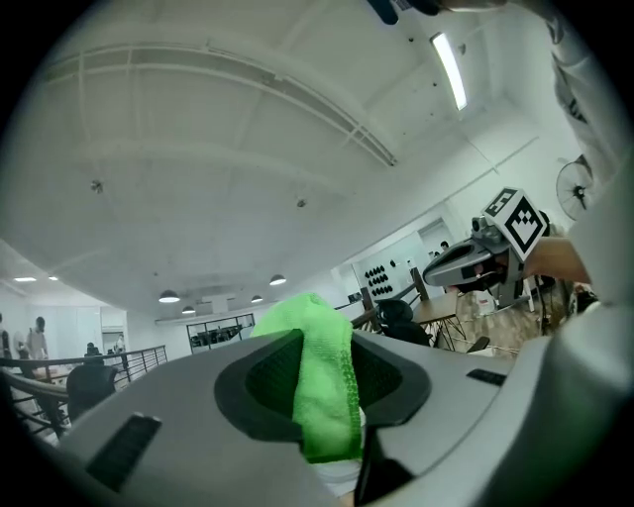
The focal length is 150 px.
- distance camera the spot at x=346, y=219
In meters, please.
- about 3.713 meters
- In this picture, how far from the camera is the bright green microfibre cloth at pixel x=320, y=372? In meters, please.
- about 0.094 meters
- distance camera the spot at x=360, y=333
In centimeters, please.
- about 9.9 centimeters
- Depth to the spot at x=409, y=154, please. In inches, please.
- about 101.3 inches
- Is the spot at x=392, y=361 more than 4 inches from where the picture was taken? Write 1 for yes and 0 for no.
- 0
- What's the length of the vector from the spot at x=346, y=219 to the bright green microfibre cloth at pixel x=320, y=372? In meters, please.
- about 3.813 meters
